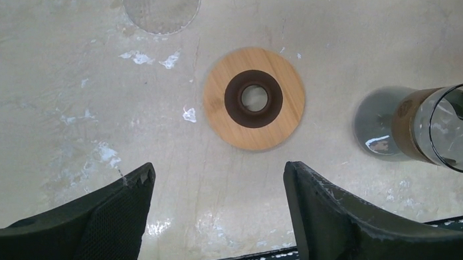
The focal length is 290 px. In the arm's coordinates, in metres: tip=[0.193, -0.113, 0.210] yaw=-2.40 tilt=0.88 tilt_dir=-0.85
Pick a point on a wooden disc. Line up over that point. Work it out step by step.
Wooden disc: pixel (252, 67)
Going straight down, the gripper lands at: (227, 148)
Error right in the picture ≈ 0.029 m
Error up in the picture ≈ 0.097 m
Picture right, in the arm's axes = (cos(yaw), sin(yaw)) = (cos(-2.40), sin(-2.40)) = (-0.737, -0.675)
Picture up, in the arm's axes = (-sin(yaw), cos(yaw)) = (0.675, -0.737)
Move = error right × picture right + error up × picture up = 0.029 × (-0.737, -0.675) + 0.097 × (0.675, -0.737) = (0.044, -0.091) m
Target = tip + move = (0.193, -0.113) + (0.044, -0.091) = (0.237, -0.204) m
Length of the move = √(0.044² + (-0.091)²) = 0.101 m
Lined up before the move (within 0.02 m)? 0.101 ≥ 0.02, so no
